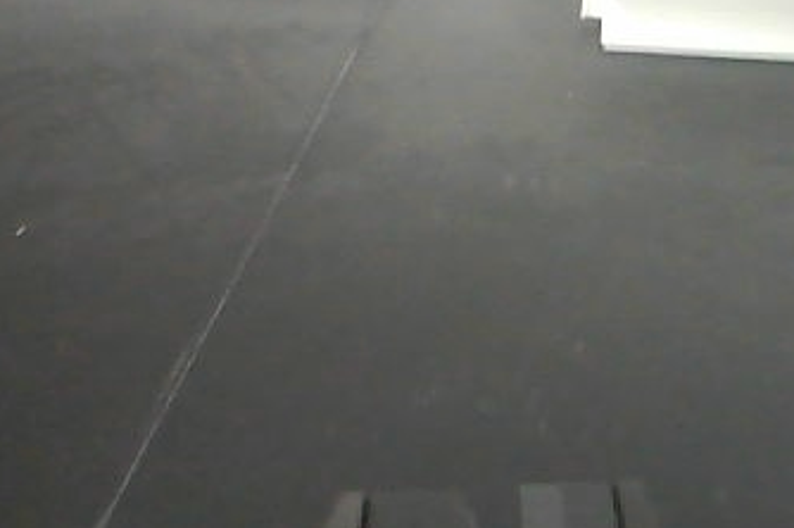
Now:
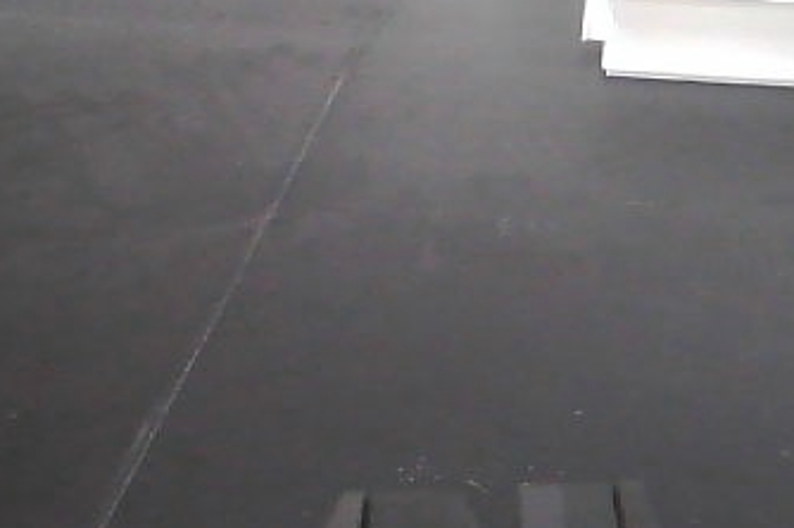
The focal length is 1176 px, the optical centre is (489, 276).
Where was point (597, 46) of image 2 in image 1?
[596, 23]
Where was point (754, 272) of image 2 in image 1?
[741, 225]
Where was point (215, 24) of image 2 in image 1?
[232, 3]
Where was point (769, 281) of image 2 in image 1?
[754, 233]
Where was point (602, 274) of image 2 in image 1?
[599, 226]
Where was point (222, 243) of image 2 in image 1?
[245, 199]
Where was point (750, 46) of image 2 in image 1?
[740, 21]
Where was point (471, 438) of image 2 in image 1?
[478, 366]
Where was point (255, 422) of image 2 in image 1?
[280, 352]
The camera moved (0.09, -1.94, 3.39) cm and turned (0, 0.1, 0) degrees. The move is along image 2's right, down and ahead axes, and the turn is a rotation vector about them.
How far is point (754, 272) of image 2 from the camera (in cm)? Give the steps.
Match in image 1: (741, 225)
Lens distortion: small
Corrected for the turn = (741, 225) rotated by (0, -0.1, 0) degrees = (739, 225)
Shift in y = 225 - 272 = -47 px
Pixels from centre = 225 - 276 = -51 px
Depth = (focal length · move down - pixels from centre · move ahead) / shift = (1176 · (-1.94) - (-51) · 3.39) / (-47) = (-2281.44 - (-172.89)) / (-47) = -2108.55 / (-47) = 44.9 cm
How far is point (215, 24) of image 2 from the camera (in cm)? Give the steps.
Match in image 1: (232, 3)
Lens distortion: small
Corrected for the turn = (232, 3) rotated by (0, -0.1, 0) degrees = (230, 3)
Shift in y = 3 - 24 = -21 px
Pixels from centre = 3 - 276 = -273 px
Depth = (focal length · move down - pixels from centre · move ahead) / shift = (1176 · (-1.94) - (-273) · 3.39) / (-21) = (-2281.44 - (-925.47)) / (-21) = -1355.97 / (-21) = 64.6 cm
